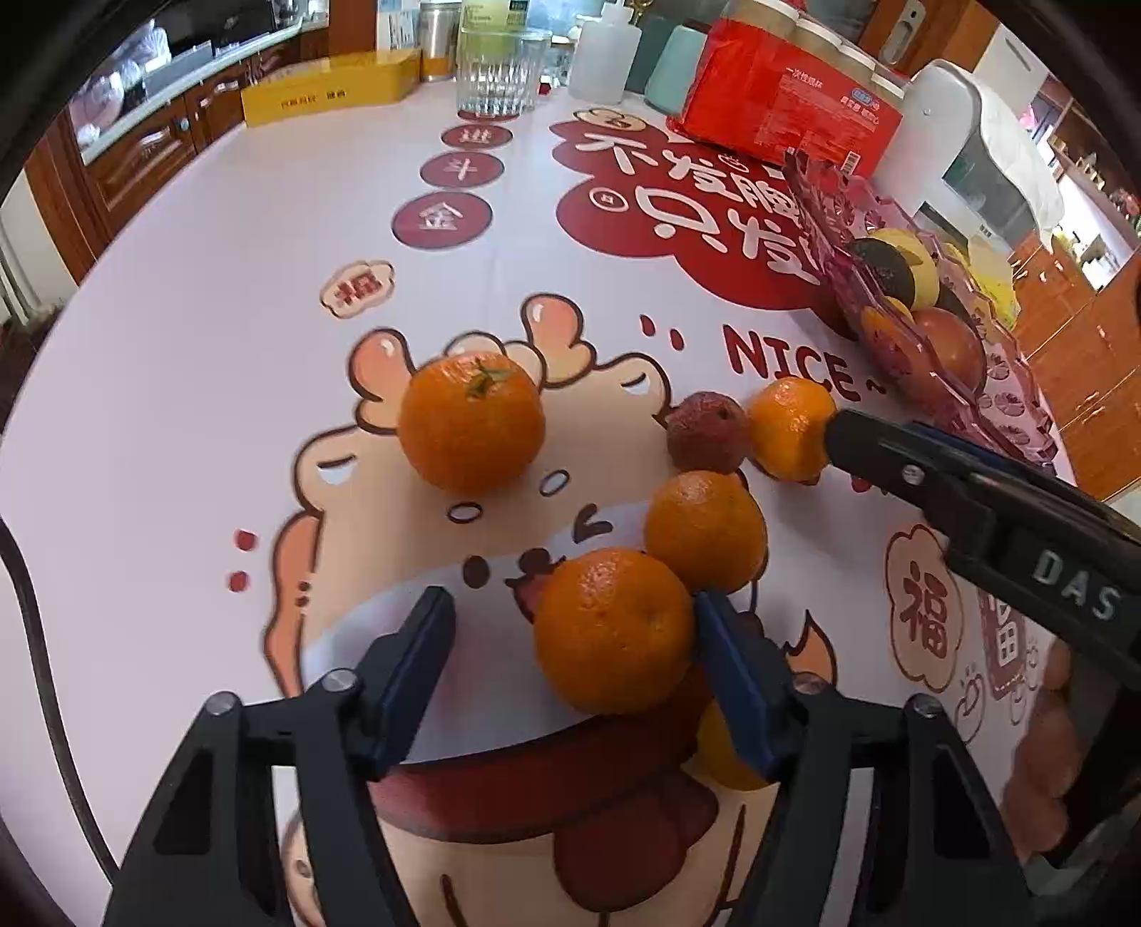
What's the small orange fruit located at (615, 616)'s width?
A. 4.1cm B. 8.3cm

A

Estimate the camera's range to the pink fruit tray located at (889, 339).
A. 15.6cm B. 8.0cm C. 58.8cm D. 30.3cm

A

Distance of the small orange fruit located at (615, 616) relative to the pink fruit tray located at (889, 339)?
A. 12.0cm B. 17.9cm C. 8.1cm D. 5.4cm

B

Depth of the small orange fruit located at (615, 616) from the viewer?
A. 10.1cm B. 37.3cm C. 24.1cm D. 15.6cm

A

